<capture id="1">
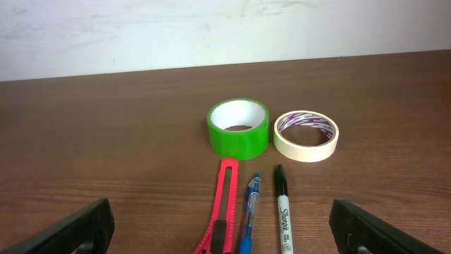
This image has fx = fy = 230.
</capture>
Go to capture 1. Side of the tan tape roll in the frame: right.
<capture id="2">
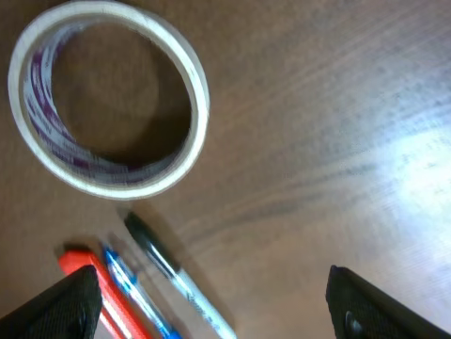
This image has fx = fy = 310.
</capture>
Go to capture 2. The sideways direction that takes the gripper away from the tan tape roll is right.
